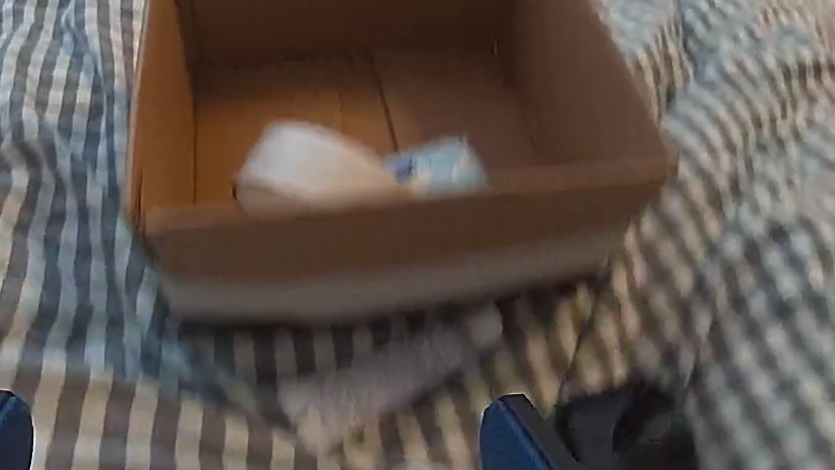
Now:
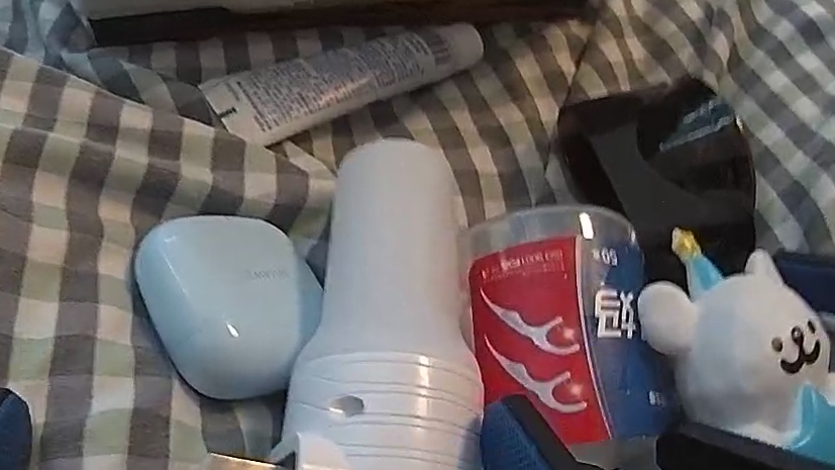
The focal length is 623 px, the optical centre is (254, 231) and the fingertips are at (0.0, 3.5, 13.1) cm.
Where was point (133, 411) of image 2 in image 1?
out of view
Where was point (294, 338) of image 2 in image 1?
out of view
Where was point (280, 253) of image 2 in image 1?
out of view
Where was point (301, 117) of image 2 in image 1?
[356, 418]
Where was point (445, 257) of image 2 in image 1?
out of view
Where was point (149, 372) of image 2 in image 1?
out of view
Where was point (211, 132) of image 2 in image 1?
[292, 451]
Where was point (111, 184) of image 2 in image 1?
out of view
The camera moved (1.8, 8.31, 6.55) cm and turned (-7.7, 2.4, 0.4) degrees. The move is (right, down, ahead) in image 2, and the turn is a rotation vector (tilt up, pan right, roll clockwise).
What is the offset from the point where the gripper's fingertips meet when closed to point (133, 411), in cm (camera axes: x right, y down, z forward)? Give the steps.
Same point in image 1: out of view, so can't triangulate
Depth by eye ~ 11.8 cm
Right of the camera ~ -2.4 cm
Down from the camera ~ 3.6 cm
Offset = (right, down, depth) - fingertips = (-2.4, 3.6, 11.8) - (0.0, 3.5, 13.1) = (-2.4, 0.1, -1.3) cm
Between the fingers? maybe
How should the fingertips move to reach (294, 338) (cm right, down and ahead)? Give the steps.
Same point in image 1: out of view, so can't triangulate
Depth by eye ~ 13.8 cm
Right of the camera = (x - centre x) * depth / focal length = (294 - 254) * 13.8 / 623 = 0.9 cm
Down from the camera = (y - centre y) * depth / focal length = (338 - 231) * 13.8 / 623 = 2.4 cm
Offset = (right, down, depth) - fingertips = (0.9, 2.4, 13.8) - (0.0, 3.5, 13.1) = (0.9, -1.1, 0.7) cm
Between the fingers? maybe
